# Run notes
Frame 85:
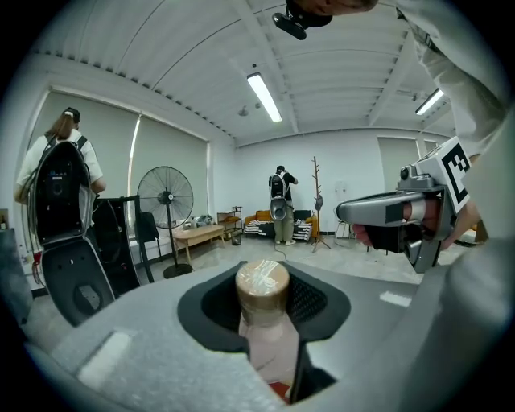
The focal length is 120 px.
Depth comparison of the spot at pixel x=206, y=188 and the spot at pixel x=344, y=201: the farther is the spot at pixel x=206, y=188.
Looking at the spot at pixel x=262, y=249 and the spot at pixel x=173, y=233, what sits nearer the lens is the spot at pixel x=173, y=233.
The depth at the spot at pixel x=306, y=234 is 2.37m.
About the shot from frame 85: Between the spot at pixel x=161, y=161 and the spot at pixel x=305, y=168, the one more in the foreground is the spot at pixel x=161, y=161.
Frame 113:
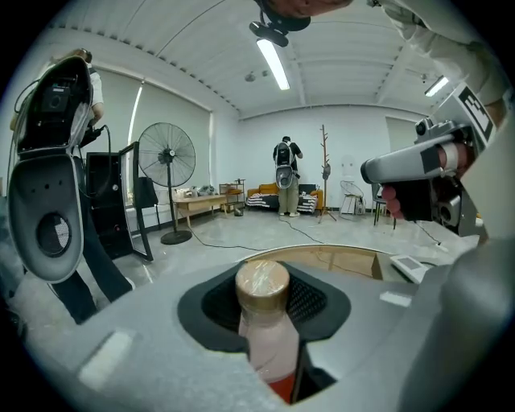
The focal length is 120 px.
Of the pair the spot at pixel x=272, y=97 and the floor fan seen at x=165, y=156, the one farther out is the spot at pixel x=272, y=97.
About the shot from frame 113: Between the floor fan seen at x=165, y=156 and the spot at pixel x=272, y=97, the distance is 2.89m.
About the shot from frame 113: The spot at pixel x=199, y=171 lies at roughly 2.50m from the camera.
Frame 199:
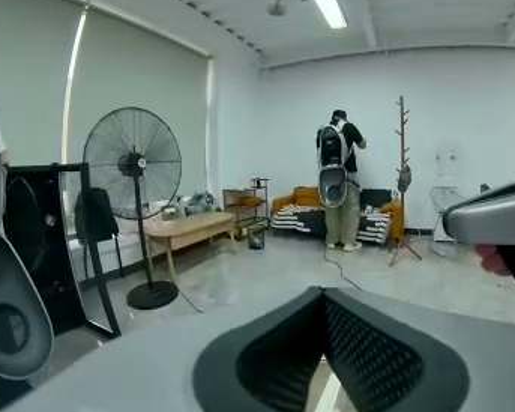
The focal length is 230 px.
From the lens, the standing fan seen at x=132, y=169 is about 1.56m away.
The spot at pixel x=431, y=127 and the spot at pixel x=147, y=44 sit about 3.62m from each other.
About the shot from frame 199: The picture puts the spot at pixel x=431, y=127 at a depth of 2.26m.
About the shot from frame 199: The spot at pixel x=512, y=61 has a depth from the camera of 1.39m.
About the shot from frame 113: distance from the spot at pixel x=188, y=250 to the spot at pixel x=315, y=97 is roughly 3.94m
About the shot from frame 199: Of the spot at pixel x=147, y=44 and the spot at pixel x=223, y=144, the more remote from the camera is the spot at pixel x=223, y=144.
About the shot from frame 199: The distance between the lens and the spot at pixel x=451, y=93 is 2.02m.
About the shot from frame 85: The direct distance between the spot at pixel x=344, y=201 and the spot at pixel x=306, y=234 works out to 1.21m.
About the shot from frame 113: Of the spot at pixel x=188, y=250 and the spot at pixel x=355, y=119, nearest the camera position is the spot at pixel x=188, y=250.
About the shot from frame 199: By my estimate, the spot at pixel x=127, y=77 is 2.08m from the camera.
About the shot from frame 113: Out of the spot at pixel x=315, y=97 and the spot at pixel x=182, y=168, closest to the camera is the spot at pixel x=182, y=168.
